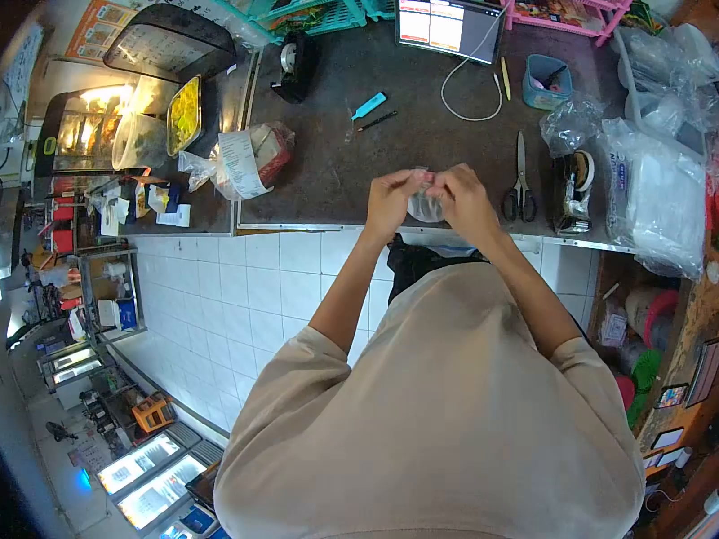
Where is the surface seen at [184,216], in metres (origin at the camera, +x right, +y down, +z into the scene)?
(-0.617, -0.182, 0.819)

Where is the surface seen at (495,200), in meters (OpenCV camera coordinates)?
(0.278, -0.142, 0.510)

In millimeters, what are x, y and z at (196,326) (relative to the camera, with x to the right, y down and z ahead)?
(-1397, 483, 2039)

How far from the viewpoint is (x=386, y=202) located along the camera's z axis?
37.6cm

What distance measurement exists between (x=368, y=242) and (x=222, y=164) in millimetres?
440

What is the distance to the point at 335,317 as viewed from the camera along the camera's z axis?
1.246 feet

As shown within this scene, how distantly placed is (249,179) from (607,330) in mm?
1549

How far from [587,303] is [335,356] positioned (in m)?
1.421

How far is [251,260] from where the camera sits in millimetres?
1726

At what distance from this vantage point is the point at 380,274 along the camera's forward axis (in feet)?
4.428

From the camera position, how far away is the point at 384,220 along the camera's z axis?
1.242ft

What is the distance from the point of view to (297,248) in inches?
62.47

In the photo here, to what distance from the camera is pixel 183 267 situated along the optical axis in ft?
6.473

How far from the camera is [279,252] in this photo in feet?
5.326

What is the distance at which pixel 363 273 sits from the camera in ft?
1.278

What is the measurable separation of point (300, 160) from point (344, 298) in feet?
1.415

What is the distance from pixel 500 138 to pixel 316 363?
557mm

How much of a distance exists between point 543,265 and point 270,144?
1283mm
